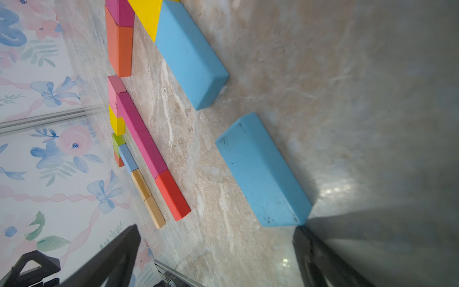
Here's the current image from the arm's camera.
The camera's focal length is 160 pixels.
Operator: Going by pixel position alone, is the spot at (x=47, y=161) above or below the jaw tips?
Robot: Above.
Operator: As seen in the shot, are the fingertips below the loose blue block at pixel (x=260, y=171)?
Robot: Yes.
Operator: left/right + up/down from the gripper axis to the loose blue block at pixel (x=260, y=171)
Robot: 0.9 in right, 1.4 in up.
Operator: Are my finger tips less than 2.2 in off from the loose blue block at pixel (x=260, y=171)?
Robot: Yes.
